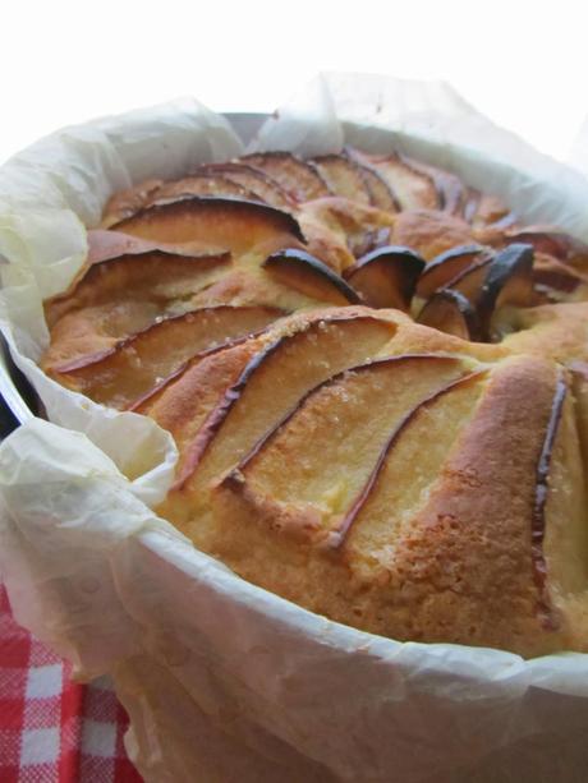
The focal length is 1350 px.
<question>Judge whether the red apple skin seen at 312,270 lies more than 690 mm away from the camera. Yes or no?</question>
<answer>No</answer>
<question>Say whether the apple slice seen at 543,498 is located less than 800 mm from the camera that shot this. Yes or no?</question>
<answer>Yes</answer>
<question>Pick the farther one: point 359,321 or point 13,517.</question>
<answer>The farther one is point 359,321.</answer>
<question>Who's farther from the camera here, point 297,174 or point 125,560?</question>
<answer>That's point 297,174.</answer>
